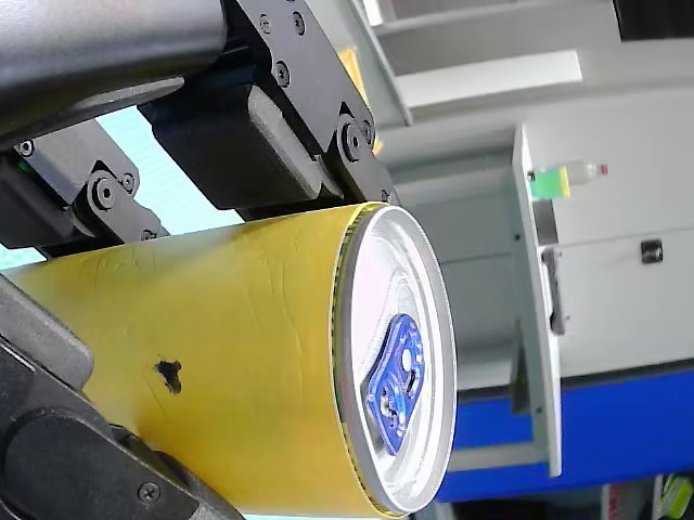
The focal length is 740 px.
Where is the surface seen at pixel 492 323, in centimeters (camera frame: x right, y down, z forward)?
(60.6, 10.6, 232.0)

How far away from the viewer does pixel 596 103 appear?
6.824ft

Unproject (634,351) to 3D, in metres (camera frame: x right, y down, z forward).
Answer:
(1.103, 0.203, 2.219)

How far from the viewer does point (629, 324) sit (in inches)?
86.86

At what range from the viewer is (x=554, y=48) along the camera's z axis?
211.6cm

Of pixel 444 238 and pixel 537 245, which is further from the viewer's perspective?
pixel 444 238

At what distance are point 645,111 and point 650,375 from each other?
0.873m

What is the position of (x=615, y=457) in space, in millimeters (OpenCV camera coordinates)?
(1089, 585, 2300)

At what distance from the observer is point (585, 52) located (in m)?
2.096

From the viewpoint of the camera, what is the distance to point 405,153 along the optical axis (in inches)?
93.86

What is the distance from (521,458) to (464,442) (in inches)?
32.08

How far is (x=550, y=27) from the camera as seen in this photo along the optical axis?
2.102m

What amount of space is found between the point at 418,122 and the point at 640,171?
79.2 cm

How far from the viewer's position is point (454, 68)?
232.7 centimetres

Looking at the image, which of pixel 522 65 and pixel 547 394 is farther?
pixel 522 65

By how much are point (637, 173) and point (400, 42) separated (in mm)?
894

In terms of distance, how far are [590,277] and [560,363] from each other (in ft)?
1.011

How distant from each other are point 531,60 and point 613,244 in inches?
26.16

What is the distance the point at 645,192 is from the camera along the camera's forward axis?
2.085 meters

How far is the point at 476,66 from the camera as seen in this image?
2.310m

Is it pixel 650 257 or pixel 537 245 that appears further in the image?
pixel 650 257
